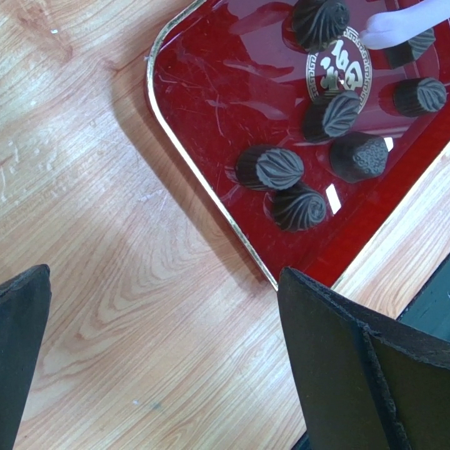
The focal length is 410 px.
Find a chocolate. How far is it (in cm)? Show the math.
Position in the image: (358, 150)
Opposite edges: (330, 163), (386, 148)
Span in pixels = sqrt((386 - 330)**2 + (163 - 148)**2) = 58 px
True span ~ 3.3 cm
Distance from the camera = focal length * true span / span in pixels = 410 * 3.3 / 58 = 23.3 cm
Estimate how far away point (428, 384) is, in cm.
6.4
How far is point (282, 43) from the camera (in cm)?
21.5
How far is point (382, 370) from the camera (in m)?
0.08
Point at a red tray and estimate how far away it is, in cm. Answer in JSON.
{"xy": [233, 80], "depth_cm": 20.4}
